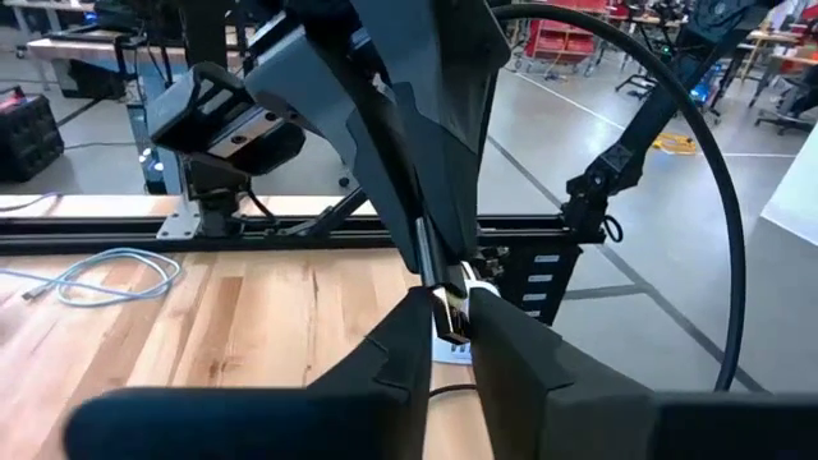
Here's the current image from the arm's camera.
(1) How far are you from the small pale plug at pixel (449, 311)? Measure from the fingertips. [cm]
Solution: About 0.6cm from the small pale plug at pixel (449, 311).
